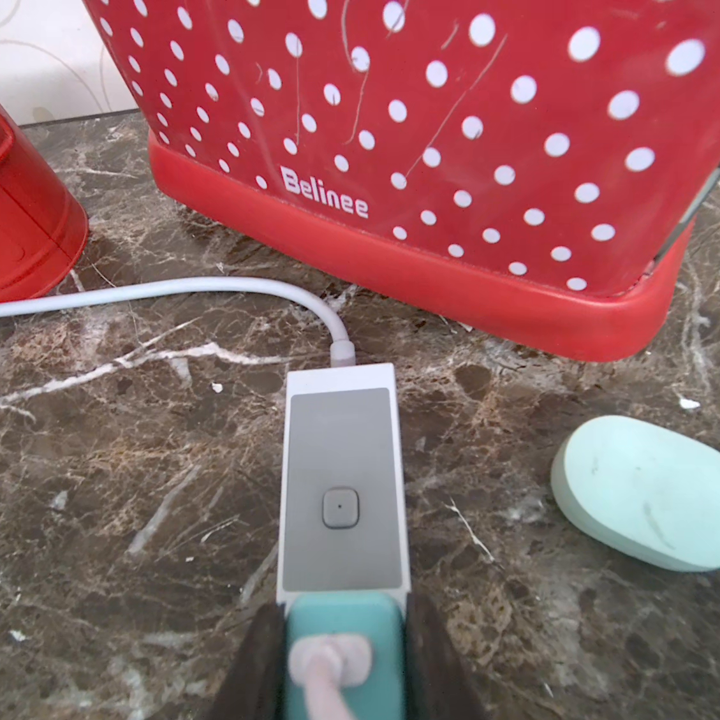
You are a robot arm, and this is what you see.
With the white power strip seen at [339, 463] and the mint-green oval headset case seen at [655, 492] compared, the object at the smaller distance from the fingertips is the white power strip.
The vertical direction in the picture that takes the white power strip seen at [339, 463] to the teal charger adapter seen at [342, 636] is down.
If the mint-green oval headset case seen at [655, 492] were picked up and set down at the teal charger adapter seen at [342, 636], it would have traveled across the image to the left.
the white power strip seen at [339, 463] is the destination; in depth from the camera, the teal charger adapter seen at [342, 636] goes farther
